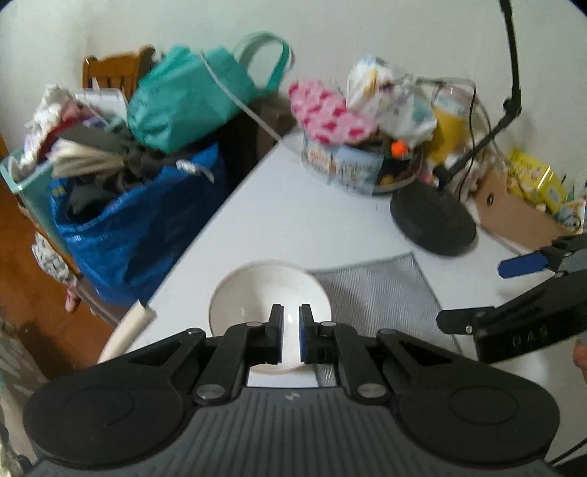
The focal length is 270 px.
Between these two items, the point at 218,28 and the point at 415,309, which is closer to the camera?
the point at 415,309

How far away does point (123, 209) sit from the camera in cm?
37.0

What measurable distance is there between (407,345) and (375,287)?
0.887ft

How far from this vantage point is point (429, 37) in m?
0.37

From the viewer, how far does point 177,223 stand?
1.539 feet

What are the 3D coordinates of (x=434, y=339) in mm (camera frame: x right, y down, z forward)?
(179, 120, 294)

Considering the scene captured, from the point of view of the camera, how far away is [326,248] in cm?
37.8

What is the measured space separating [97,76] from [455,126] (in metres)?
1.08

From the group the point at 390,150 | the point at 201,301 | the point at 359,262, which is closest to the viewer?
the point at 201,301

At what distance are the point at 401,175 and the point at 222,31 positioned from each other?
0.54 m

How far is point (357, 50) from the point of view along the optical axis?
1.496 feet

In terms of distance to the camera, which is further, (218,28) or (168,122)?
(218,28)

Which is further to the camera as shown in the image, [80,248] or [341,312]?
[80,248]

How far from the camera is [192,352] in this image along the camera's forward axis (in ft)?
0.25

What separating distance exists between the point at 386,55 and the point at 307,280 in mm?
490

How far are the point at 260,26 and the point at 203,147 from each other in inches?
12.48

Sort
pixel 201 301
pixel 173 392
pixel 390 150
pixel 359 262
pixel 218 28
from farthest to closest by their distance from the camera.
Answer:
pixel 218 28
pixel 390 150
pixel 359 262
pixel 201 301
pixel 173 392

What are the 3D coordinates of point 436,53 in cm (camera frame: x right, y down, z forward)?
(29.0, -38.0, 39.1)

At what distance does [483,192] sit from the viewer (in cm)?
45.4

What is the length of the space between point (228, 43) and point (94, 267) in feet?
1.91

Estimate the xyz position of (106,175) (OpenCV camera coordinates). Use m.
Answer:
(-0.302, -0.111, 0.364)

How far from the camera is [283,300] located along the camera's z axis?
0.29 m

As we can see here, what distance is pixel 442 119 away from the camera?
1.319 ft
